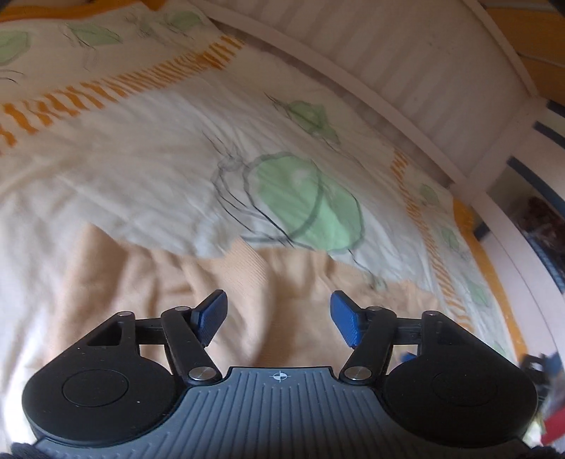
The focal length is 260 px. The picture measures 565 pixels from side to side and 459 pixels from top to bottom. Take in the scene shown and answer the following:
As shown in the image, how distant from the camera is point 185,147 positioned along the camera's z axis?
35.5cm

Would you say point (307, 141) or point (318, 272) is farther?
point (307, 141)

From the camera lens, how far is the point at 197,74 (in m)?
0.58

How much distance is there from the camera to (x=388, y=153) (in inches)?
38.37

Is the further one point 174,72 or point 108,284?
point 174,72

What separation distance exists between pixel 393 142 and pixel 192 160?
1.05 metres

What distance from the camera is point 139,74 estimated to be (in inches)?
17.27

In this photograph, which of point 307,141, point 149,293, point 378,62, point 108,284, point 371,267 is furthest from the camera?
point 378,62

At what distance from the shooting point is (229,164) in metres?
0.40

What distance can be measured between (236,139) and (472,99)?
122.8cm

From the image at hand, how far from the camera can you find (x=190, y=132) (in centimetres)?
39.1

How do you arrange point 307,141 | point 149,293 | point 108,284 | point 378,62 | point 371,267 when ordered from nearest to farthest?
point 108,284 < point 149,293 < point 371,267 < point 307,141 < point 378,62

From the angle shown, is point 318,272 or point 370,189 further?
point 370,189

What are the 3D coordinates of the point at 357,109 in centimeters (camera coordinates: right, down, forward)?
(33.7, -55.1, 101.7)

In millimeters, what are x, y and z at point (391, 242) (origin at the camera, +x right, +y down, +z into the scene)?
(222, 12, 492)

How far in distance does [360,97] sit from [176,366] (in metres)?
1.13

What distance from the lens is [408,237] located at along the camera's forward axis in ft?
1.90

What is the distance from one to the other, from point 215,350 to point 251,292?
0.06 m

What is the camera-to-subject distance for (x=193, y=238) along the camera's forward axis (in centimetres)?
25.1

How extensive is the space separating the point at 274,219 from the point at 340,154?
0.47 m

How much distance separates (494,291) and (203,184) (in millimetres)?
1026

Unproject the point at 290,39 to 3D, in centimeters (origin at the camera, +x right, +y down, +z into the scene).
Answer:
(4.2, -75.3, 80.3)

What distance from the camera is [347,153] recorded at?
2.576 ft
